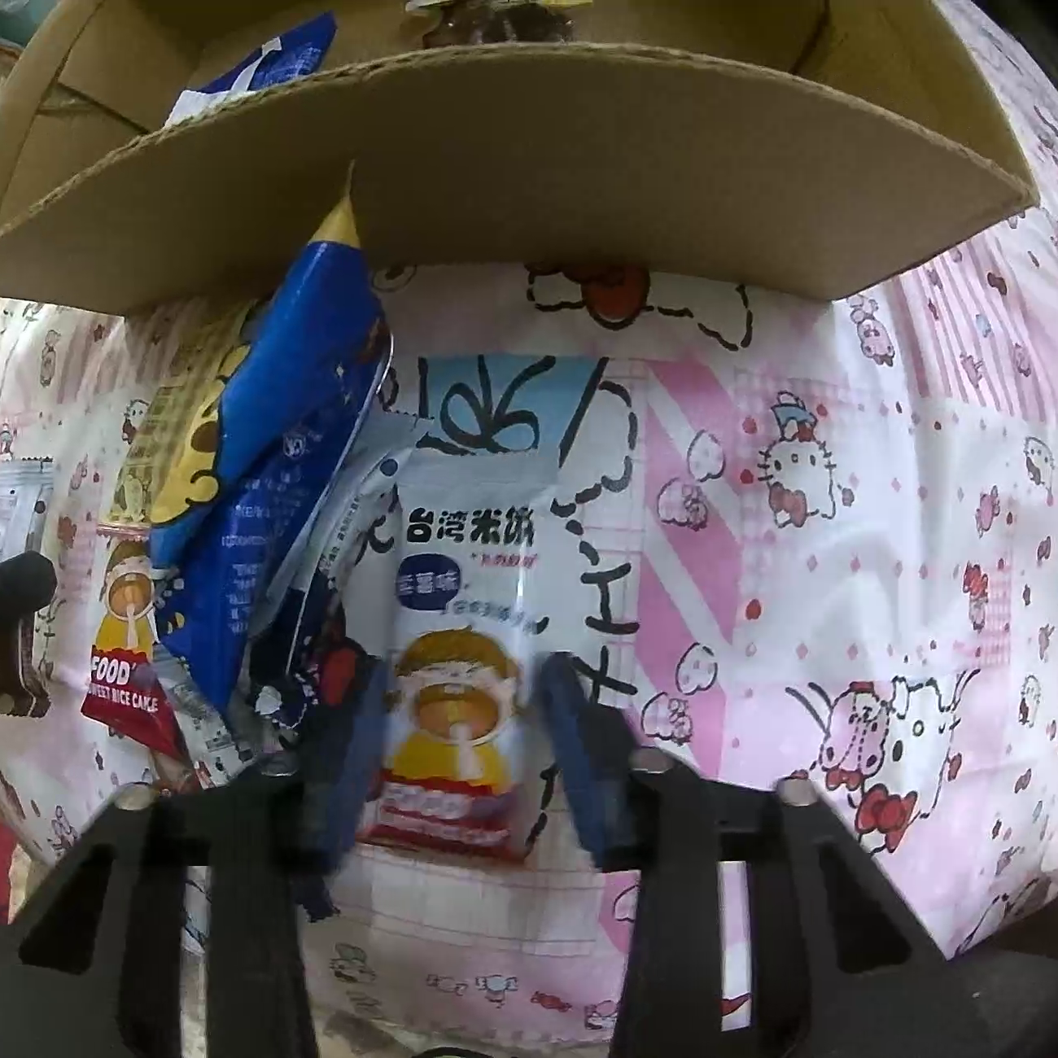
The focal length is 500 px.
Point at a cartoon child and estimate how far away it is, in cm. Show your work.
Location: (455, 677)
Edge pixels: (400, 706), (512, 713)
Apparent size = sqrt((512 - 400)**2 + (713 - 706)**2) = 112 px
Actual size ~ 2.6 cm
Depth = focal length * actual size / apparent size = 500 * 2.6 / 112 = 11.6 cm
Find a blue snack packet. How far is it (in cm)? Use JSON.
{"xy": [324, 332], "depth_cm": 8.3}
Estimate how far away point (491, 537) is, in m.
0.125
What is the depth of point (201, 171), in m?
0.065
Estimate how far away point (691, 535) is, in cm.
11.7
